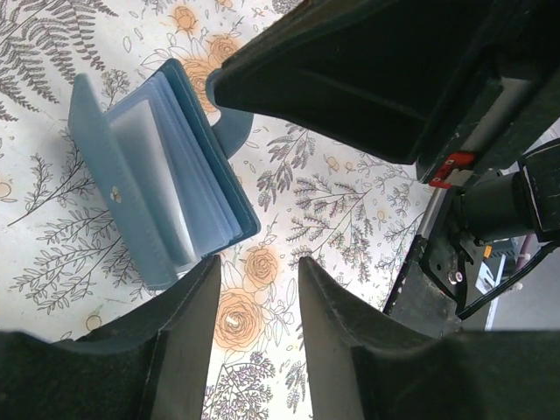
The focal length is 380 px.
Give an estimate of the distance between the spot at pixel (x=223, y=80) and the spot at pixel (x=320, y=336).
a: 7.0 inches
b: 1.3 inches
c: 2.3 inches
d: 4.0 inches

d

Checking: how far is the spot at pixel (x=31, y=89) from the spot at pixel (x=507, y=244)?
a: 35.0 inches
b: 11.1 inches
c: 62.1 inches
d: 19.7 inches

d

Is the gap between the camera and the spot at pixel (x=31, y=89) smaller than 4.8 inches?
a: No
b: Yes

a

For this image, is the camera closer to the spot at pixel (x=320, y=336) or not, when compared with the spot at pixel (x=148, y=101)?
a: No
b: Yes

b

camera to the spot at pixel (x=76, y=199) longer than camera to the spot at pixel (x=507, y=244)?
a: No
b: Yes

a

